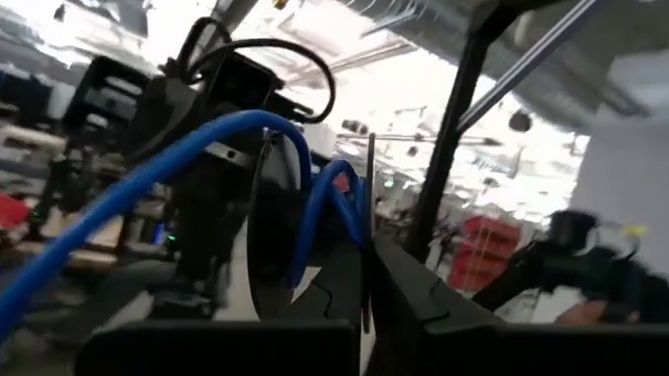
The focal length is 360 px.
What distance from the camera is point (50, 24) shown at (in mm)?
4587

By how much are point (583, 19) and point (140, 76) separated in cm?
58.0

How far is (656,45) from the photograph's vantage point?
2.97 meters

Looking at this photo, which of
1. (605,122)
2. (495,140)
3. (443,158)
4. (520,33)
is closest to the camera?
(443,158)

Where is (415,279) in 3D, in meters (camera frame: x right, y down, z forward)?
(0.017, 0.019, 0.075)

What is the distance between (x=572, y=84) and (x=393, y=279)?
3734 millimetres

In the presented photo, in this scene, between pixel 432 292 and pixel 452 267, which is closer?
pixel 432 292

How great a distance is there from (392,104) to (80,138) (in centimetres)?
488.6

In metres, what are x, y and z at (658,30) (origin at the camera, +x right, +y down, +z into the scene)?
(2.547, -1.240, 2.808)

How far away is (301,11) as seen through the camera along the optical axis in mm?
3658

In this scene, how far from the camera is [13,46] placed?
4.46 metres

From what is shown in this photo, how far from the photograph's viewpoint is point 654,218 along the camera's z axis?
9.169 ft

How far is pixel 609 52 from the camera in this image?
10.535ft

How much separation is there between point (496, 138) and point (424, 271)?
16.208 ft

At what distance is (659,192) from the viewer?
279.7 cm

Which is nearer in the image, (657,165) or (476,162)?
(657,165)

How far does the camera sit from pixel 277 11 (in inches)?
145.47

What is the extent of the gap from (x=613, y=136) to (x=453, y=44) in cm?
167.0

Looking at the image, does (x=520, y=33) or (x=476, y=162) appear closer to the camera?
(x=520, y=33)

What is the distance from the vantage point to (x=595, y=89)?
2.93 meters

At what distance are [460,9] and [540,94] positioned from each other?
123.4 cm

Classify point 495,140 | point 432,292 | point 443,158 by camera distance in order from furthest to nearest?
point 495,140 → point 443,158 → point 432,292

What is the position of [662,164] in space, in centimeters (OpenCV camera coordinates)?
(261.2, -18.3, 282.3)
